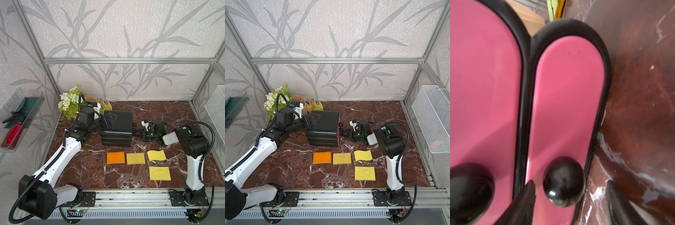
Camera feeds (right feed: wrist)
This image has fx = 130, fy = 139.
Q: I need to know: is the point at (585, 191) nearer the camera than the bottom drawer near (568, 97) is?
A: no
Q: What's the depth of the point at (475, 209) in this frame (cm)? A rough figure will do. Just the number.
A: 7
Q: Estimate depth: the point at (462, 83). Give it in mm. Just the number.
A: 66
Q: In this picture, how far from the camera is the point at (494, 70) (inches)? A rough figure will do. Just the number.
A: 3
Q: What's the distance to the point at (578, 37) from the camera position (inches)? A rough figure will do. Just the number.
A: 3
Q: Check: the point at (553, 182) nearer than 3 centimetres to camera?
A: no
